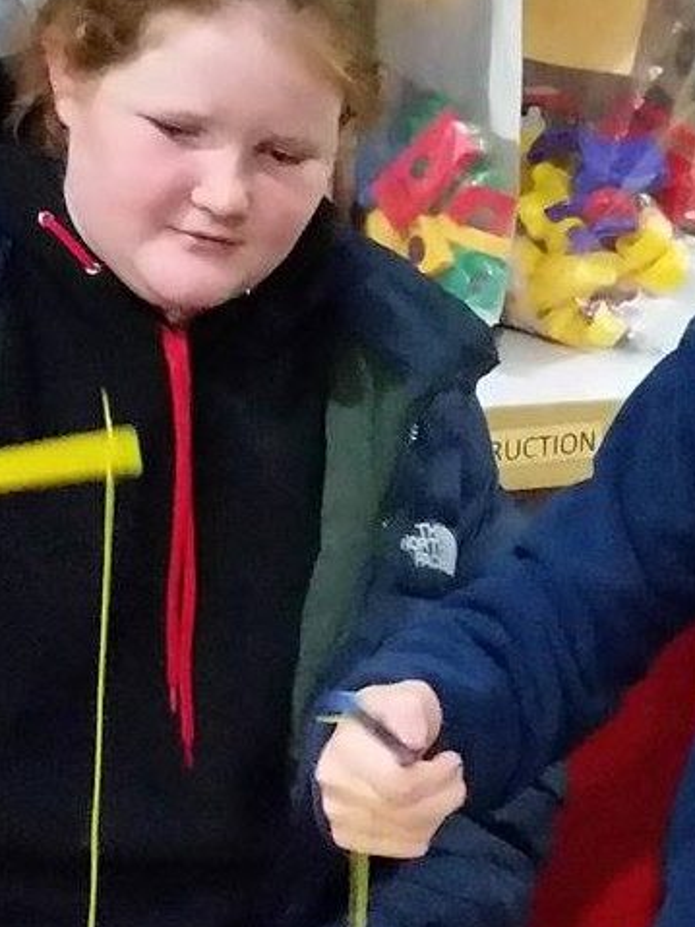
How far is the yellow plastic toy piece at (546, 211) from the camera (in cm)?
175.7
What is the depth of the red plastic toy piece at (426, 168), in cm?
166.5
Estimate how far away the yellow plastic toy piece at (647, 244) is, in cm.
179.4
